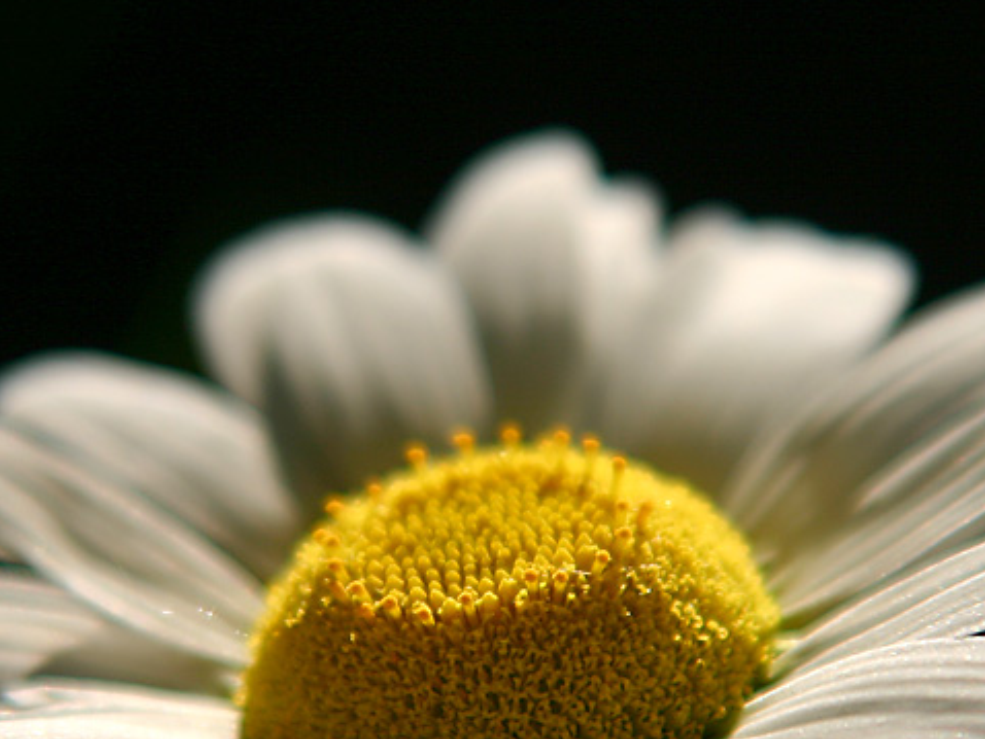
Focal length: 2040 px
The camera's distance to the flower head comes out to 66 mm.
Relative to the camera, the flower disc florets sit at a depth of 65 mm.
